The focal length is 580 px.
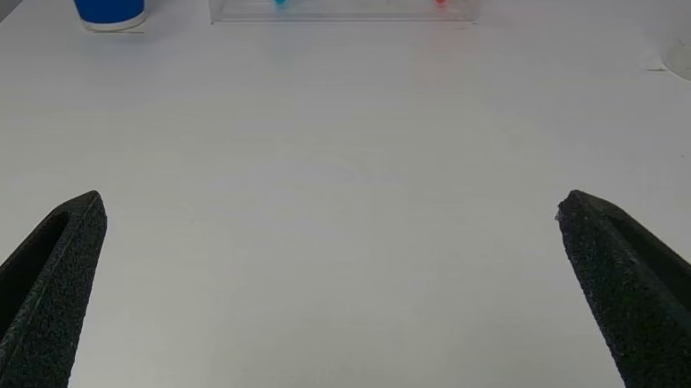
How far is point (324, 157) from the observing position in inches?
14.31

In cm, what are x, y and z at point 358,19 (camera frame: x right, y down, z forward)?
(1.0, -15.9, 53.7)

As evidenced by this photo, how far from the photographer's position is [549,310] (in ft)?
0.909

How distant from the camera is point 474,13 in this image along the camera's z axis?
55.1cm

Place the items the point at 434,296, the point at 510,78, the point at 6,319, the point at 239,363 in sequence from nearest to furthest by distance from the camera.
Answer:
1. the point at 6,319
2. the point at 239,363
3. the point at 434,296
4. the point at 510,78

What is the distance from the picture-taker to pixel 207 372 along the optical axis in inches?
9.39

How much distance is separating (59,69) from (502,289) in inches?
14.79

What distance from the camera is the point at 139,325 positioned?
0.835 feet

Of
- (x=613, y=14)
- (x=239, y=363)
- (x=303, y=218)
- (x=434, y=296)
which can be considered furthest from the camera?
(x=613, y=14)

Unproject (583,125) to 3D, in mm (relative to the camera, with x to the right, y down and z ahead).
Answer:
(159, -46, 406)

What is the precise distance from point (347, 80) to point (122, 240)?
0.221 metres

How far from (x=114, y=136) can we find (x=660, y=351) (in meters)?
0.355

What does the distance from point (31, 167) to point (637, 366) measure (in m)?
0.351

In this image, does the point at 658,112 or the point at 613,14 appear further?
the point at 613,14

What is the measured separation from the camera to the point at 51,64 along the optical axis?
1.489 ft

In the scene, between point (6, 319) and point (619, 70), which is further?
point (619, 70)

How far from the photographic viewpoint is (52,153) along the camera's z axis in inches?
13.97

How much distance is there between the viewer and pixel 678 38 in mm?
486

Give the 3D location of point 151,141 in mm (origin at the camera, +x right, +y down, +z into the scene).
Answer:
(-128, -34, 370)

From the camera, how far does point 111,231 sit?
30.1 cm

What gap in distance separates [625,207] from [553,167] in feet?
0.156

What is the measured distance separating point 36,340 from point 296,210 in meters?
0.244

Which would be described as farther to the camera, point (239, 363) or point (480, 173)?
point (480, 173)
